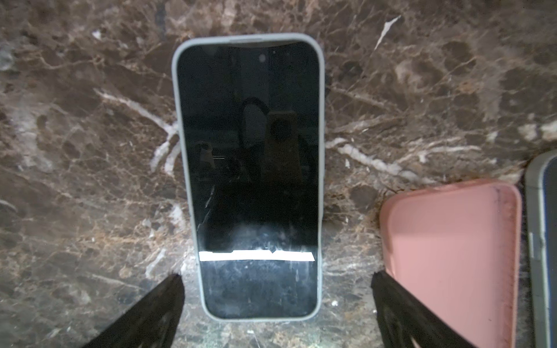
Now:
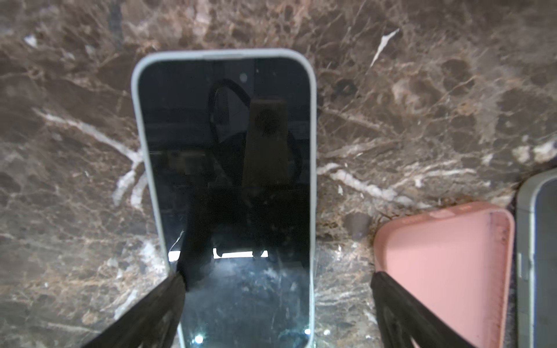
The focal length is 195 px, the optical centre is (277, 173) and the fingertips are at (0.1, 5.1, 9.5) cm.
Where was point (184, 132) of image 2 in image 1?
[212, 106]
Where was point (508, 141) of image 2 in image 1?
[513, 119]
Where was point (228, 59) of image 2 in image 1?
[250, 43]
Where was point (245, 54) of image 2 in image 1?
[264, 38]
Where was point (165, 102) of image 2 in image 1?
[197, 80]
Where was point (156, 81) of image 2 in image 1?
[191, 62]
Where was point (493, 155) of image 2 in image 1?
[498, 133]
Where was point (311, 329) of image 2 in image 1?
[319, 299]
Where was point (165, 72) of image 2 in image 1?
[198, 55]
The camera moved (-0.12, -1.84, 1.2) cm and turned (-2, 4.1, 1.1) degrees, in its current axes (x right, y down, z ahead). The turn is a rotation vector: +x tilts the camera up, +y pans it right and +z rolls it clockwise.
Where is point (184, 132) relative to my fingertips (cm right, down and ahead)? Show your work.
In image 1: (212, 106)
Lens distortion: small
Corrected for the turn = (212, 106) rotated by (2, -4.1, -1.1) degrees = (194, 98)
Parallax in y = 98 − 132 = -34 px
Pixels from centre = 98 − 173 = -75 px
Depth = (focal length × move down − pixels from centre × move ahead) ÷ parallax = (195 × (-1.84) − (-75) × 1.2) ÷ (-34) = (-358.8 − (-90)) ÷ (-34) = -268.8 ÷ (-34) = 7.9 cm
Right of the camera ≈ -3.8 cm
Down from the camera ≈ -1.5 cm
Offset = (right, down, depth) − fingertips = (-3.8, -1.5, 7.9) − (0.1, 5.1, 9.5) = (-3.9, -6.6, -1.6) cm
Between the fingers? no
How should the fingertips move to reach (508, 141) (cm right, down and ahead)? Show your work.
In image 1: (513, 119)
Lens distortion: small
Corrected for the turn = (513, 119) rotated by (2, -4.1, -1.1) degrees = (482, 112)
Parallax in y = 112 − 141 = -29 px
Pixels from centre = 112 − 173 = -61 px
Depth = (focal length × move down − pixels from centre × move ahead) ÷ parallax = (195 × (-1.84) − (-61) × 1.2) ÷ (-29) = (-358.8 − (-73.2)) ÷ (-29) = -285.6 ÷ (-29) = 9.8 cm
Right of the camera = (x − centre x) × depth ÷ focal length = (508 − 277) × 9.8 ÷ 195 = 11.6 cm
Down from the camera = (y − centre y) × depth ÷ focal length = (141 − 173) × 9.8 ÷ 195 = -1.6 cm
Offset = (right, down, depth) − fingertips = (11.6, -1.6, 9.8) − (0.1, 5.1, 9.5) = (11.5, -6.7, 0.3) cm
Between the fingers? no
